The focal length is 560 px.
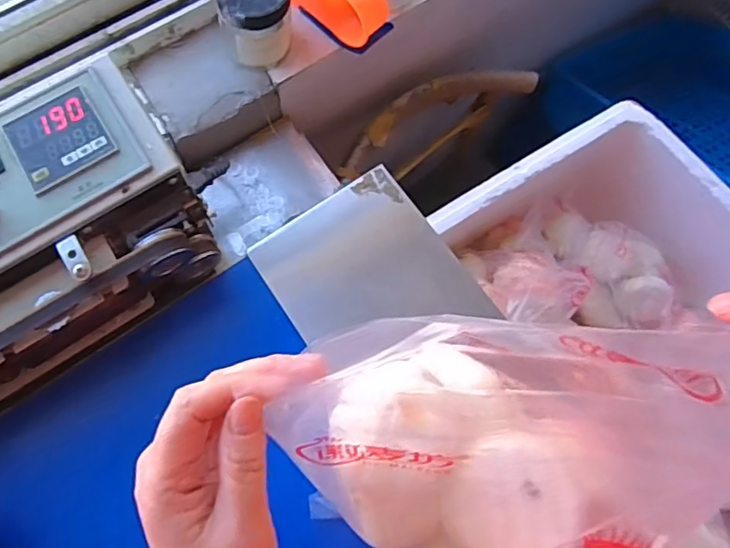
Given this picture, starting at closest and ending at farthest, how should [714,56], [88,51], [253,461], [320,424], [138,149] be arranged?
[253,461]
[320,424]
[138,149]
[88,51]
[714,56]

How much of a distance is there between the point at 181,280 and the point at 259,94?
285 mm

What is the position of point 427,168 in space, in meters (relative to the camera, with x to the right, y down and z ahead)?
(0.119, -0.224, 1.171)

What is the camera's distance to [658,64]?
1.33m

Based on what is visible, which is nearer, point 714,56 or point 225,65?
point 225,65

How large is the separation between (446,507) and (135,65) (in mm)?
591

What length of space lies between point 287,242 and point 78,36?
39.1 centimetres

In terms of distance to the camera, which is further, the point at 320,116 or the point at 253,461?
the point at 320,116

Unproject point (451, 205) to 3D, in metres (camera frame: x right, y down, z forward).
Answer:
(0.110, -0.098, 0.778)

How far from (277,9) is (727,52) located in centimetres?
116.6

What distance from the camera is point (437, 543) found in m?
0.38

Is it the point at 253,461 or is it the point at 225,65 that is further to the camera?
the point at 225,65

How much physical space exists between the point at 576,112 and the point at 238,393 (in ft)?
3.71

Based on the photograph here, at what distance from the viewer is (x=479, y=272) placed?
2.841 ft

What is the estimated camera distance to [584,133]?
85.0 centimetres

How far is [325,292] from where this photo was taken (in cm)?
54.3

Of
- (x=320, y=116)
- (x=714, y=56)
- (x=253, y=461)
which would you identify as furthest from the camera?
(x=714, y=56)

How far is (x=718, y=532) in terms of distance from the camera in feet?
2.75

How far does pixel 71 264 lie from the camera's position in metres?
0.40

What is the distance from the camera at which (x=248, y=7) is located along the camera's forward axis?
56.8 centimetres

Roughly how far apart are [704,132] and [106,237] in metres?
1.34

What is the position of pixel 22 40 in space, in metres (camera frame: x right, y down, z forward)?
(-0.406, -0.275, 0.588)

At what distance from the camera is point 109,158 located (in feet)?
1.35
